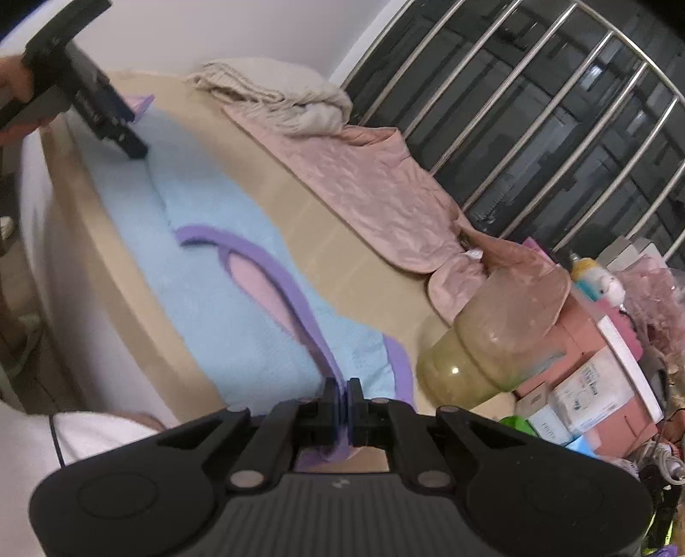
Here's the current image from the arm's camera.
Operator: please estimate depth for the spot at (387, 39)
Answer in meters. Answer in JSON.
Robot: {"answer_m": 0.727}
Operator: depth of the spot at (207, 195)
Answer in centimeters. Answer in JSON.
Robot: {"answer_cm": 24.0}
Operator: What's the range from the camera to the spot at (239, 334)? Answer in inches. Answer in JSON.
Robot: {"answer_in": 6.8}
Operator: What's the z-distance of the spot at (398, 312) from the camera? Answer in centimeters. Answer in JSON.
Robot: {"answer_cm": 31.1}
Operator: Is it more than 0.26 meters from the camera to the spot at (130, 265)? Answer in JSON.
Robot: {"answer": false}
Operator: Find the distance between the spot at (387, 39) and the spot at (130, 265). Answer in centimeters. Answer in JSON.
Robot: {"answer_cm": 103.5}
